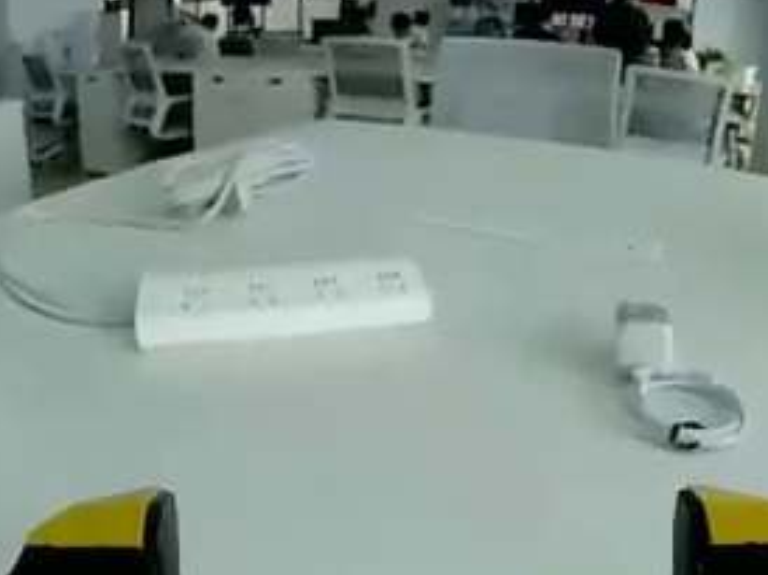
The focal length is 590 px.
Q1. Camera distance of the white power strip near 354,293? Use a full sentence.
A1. From where the picture was taken, the white power strip near 354,293 is about 40.1 centimeters away.

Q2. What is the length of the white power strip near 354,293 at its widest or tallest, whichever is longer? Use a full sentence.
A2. The longest measurement of the white power strip near 354,293 is around 19.8 centimeters.

